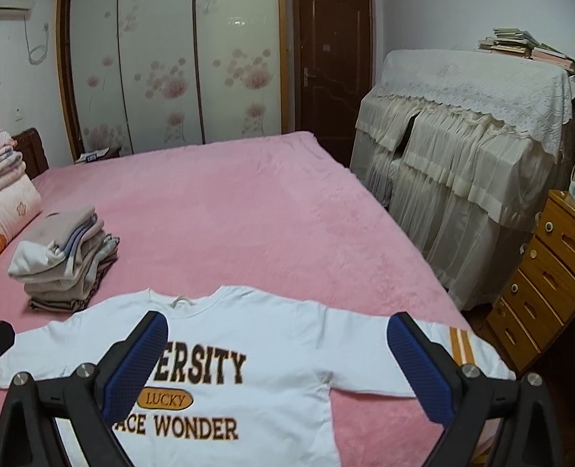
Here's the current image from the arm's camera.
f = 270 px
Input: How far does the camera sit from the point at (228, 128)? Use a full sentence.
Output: The depth of the point at (228, 128) is 2.18 meters.
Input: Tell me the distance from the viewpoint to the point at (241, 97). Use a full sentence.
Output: The point at (241, 97) lies at roughly 2.05 meters from the camera.
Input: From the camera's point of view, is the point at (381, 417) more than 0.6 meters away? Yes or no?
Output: No
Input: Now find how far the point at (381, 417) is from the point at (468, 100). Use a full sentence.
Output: From the point at (468, 100) to the point at (381, 417) it is 1.30 meters.
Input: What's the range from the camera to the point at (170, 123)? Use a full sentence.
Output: The point at (170, 123) lies at roughly 2.06 meters from the camera.
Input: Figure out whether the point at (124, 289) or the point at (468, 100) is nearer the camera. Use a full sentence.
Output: Between the point at (468, 100) and the point at (124, 289), the one more in the foreground is the point at (124, 289).
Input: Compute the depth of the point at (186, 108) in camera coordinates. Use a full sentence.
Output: The range from the camera to the point at (186, 108) is 2.02 meters.
